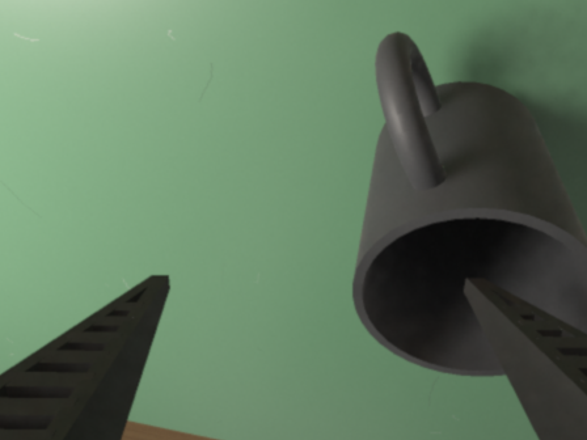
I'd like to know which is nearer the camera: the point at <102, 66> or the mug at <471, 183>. The mug at <471, 183>.
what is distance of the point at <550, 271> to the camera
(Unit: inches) 6.2 in.
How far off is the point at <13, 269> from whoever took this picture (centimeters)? 33.2 cm.
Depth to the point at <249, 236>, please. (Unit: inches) 10.3 in.
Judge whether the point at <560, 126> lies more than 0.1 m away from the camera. Yes.
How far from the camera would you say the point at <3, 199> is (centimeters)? 28.9 cm.
